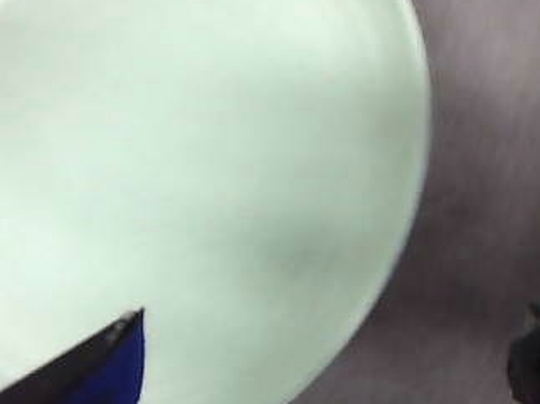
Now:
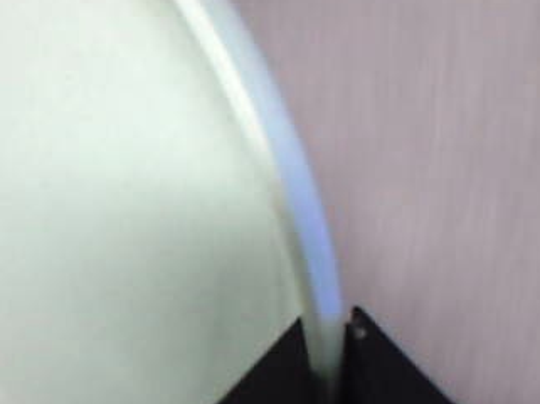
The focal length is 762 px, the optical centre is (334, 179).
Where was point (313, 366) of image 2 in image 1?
on the gripper
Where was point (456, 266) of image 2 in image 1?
out of view
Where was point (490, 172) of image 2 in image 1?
out of view
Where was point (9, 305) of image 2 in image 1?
out of view
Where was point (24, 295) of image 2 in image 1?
out of view
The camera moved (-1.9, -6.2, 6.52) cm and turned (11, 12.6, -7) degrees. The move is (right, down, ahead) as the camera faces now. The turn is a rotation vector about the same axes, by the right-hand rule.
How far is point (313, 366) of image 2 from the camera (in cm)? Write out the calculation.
Match in image 1: it moves with the camera, so can't triangulate
Estimated depth ≈ 11.0 cm
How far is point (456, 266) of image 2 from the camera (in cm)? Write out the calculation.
Match in image 1: out of view, so can't triangulate
Estimated depth ≈ 29.0 cm
